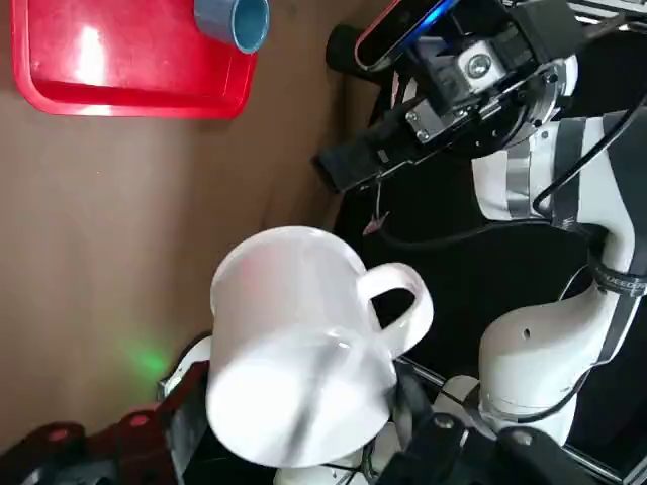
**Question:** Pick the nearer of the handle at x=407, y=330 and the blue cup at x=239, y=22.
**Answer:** handle

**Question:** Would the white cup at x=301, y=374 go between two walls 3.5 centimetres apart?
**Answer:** Nope

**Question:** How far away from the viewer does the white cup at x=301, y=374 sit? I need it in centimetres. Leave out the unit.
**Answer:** 12.4

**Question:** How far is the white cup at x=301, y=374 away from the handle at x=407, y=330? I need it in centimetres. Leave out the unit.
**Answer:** 4.3

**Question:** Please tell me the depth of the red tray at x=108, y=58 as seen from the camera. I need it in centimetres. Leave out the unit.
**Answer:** 42.0

